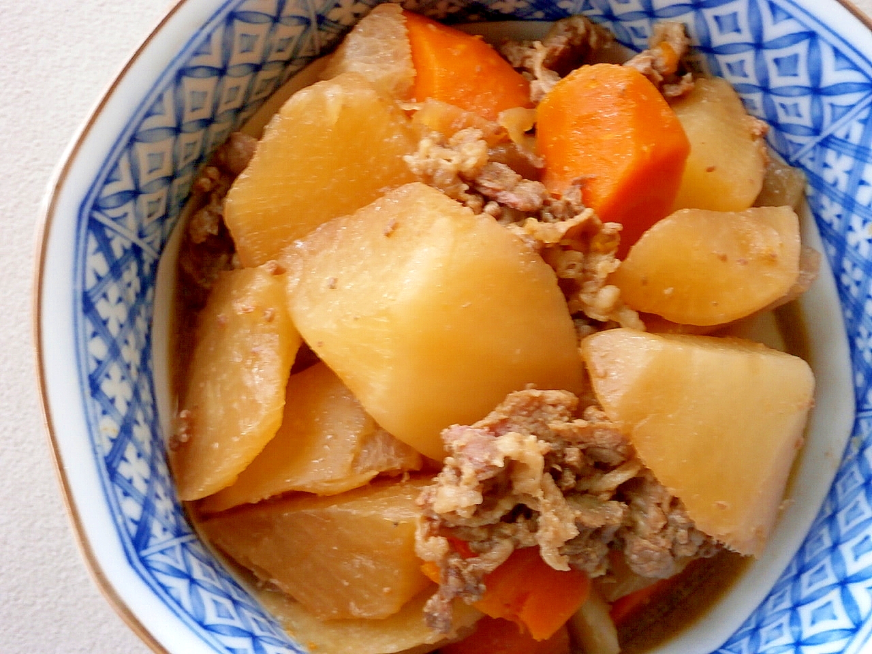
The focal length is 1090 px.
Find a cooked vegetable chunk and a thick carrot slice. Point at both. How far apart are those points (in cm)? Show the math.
Cooked vegetable chunk: at (430, 314), depth: about 19.2 cm
Thick carrot slice: at (612, 146), depth: about 20.9 cm
Gap across the image: about 4.8 cm
Depth gap = 20.9 - 19.2 = 1.7 cm
Total distance = sqrt(gap across the image^2 + depth gap^2) = sqrt(4.8^2 + 1.7^2) = 5.1 cm
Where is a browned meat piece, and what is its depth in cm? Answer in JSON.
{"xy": [544, 499], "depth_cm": 19.0}
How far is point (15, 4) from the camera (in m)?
0.265
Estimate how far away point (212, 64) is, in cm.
21.1
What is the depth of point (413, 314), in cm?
19.1
